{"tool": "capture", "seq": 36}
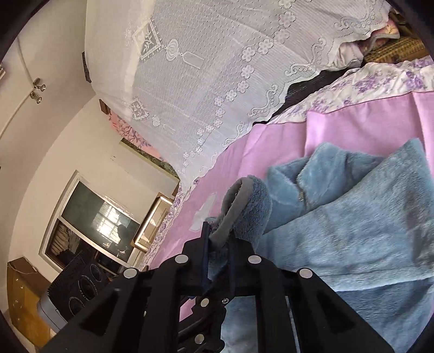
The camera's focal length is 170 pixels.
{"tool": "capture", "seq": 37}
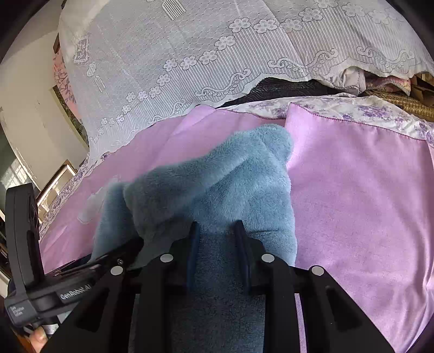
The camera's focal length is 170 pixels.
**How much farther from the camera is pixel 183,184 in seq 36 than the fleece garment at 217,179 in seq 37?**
96.3 cm

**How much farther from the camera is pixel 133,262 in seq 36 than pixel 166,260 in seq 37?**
145.4 cm

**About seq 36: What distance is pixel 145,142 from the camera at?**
146.7 cm

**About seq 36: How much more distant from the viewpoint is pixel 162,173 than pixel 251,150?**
126.3 cm

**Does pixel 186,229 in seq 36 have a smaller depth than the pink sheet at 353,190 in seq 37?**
no

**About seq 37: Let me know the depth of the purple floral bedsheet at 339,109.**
20.4 cm

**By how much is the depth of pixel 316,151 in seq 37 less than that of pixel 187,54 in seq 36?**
24.7 cm

